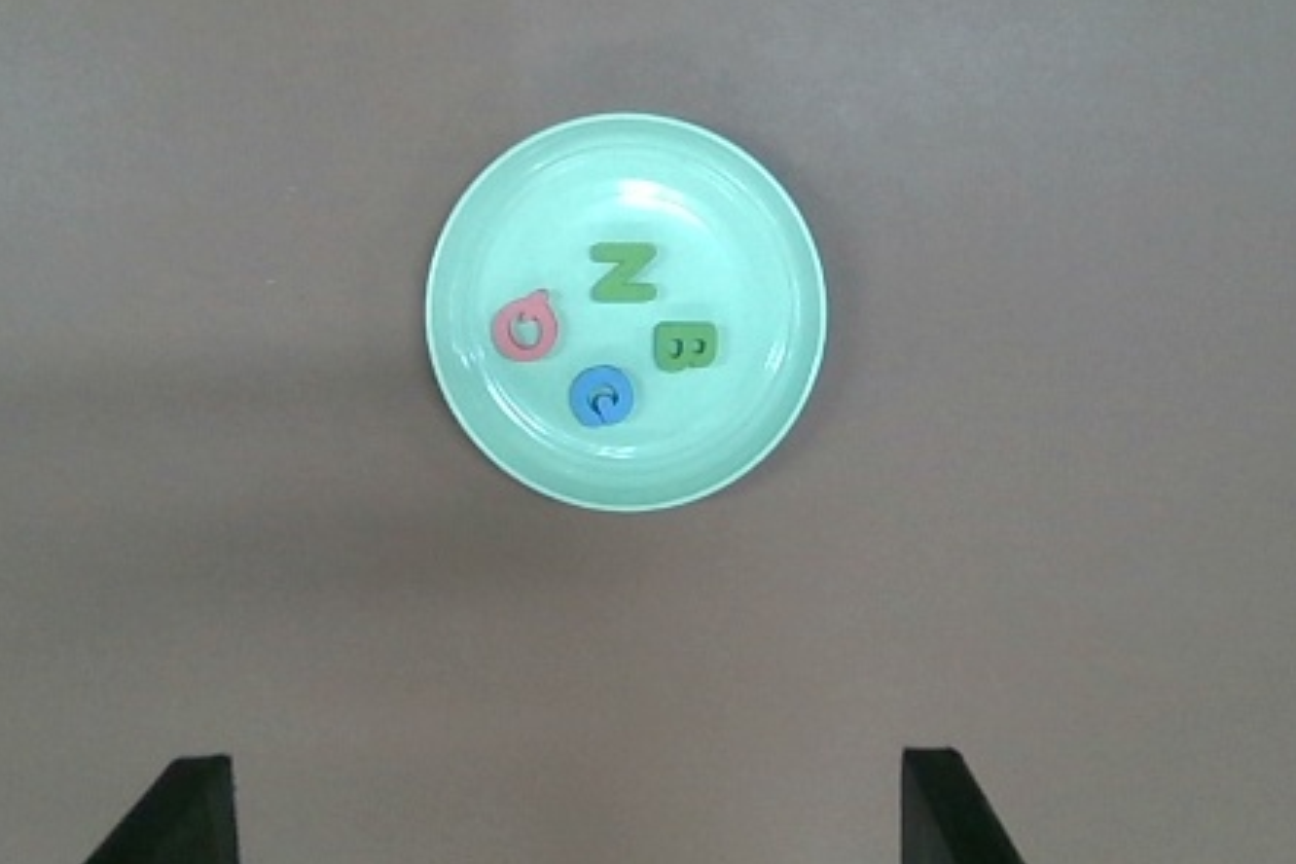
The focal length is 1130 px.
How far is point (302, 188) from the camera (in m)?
0.58
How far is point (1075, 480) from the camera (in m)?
0.59
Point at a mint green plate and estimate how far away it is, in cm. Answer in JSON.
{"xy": [626, 275], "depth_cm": 57.7}
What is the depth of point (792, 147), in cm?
56.9
